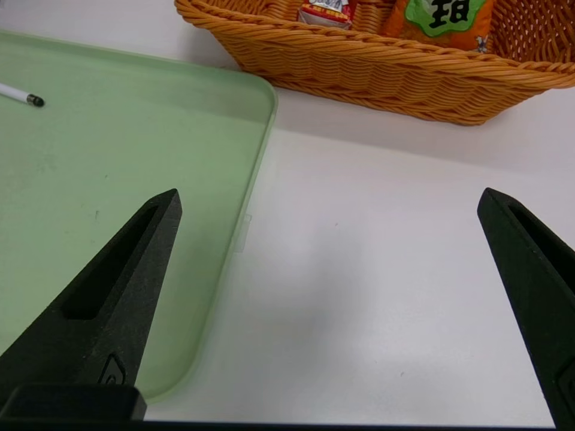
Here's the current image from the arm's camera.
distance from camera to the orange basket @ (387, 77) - 29 cm
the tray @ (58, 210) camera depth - 29 cm
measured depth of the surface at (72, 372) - 6 cm
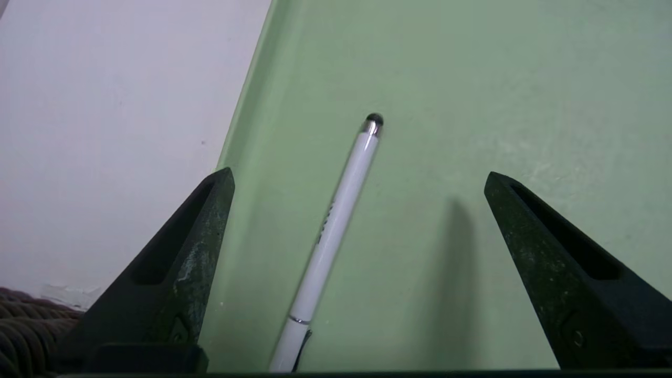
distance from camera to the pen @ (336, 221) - 15 cm
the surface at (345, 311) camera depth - 14 cm
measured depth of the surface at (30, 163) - 18 cm
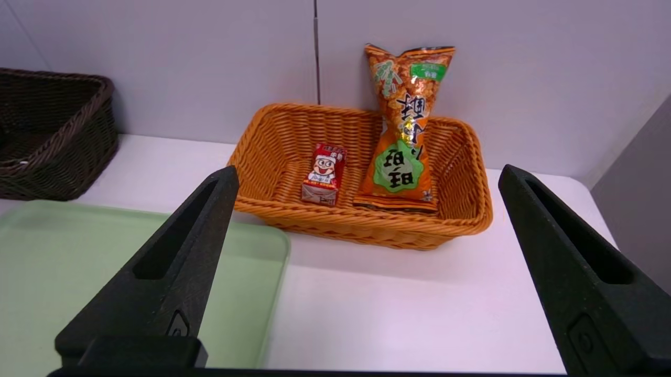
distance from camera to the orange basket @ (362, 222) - 34 cm
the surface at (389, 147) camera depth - 42 cm
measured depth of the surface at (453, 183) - 44 cm
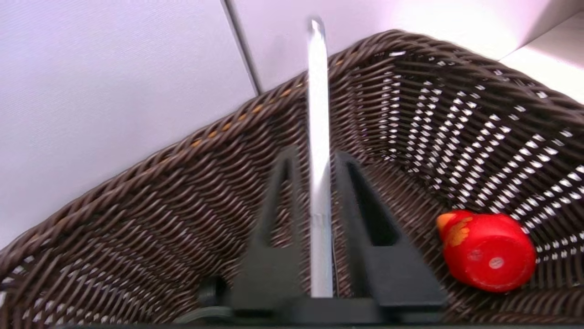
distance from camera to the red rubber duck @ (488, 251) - 17 cm
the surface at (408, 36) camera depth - 19 cm
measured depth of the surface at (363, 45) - 20 cm
